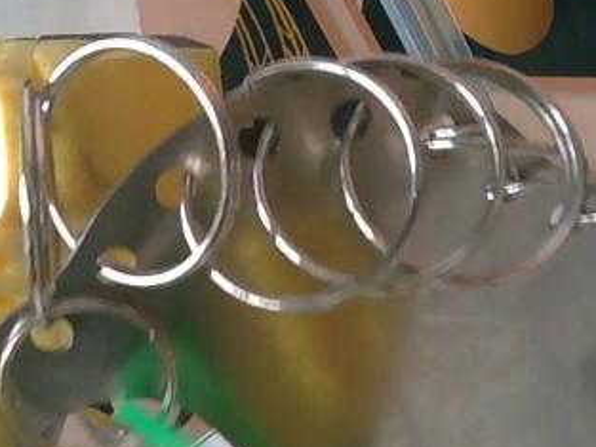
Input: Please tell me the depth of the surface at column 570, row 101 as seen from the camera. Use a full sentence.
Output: The camera sees the surface at column 570, row 101 at a depth of 70.8 centimeters.
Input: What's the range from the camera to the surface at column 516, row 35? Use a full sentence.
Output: From where the picture was taken, the surface at column 516, row 35 is about 72.2 centimeters away.
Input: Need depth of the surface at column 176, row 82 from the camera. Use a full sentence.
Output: The surface at column 176, row 82 has a depth from the camera of 9.1 centimeters.
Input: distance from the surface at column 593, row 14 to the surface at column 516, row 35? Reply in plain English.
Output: Straight-line distance, the surface at column 593, row 14 to the surface at column 516, row 35: 9.9 centimeters.
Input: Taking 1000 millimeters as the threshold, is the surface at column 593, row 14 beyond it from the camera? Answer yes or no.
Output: no
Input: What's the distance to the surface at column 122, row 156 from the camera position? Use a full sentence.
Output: The surface at column 122, row 156 sits 8.4 centimeters from the camera.
